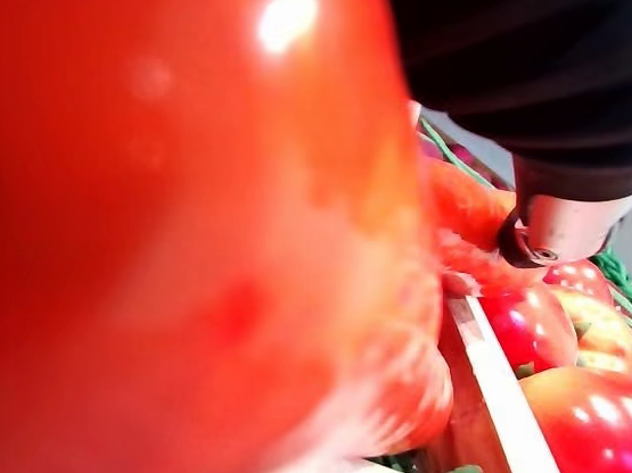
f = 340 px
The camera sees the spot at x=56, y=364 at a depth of 2 inches.
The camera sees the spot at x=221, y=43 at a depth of 2 inches.
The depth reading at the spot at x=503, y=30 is 2 inches.
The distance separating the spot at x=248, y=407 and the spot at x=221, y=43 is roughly 2 inches.
